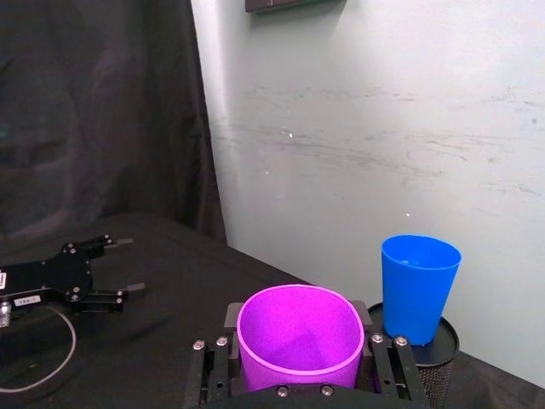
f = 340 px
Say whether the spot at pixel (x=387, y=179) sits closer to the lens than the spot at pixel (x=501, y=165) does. no
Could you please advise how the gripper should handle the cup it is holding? Please keep a gentle, steady grip on its sides so that it doesn't slip or get squashed.
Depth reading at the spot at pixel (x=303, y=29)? approx. 764 mm
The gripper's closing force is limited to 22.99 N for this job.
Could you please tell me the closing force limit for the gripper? 22.99 N
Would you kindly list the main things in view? Two cups, black mesh holder, robot arm, gripper, dark cloth, pale wall
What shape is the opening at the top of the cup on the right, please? The opening at the top of that cup is round.
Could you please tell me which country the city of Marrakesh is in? Marrakesh is in Morocco.
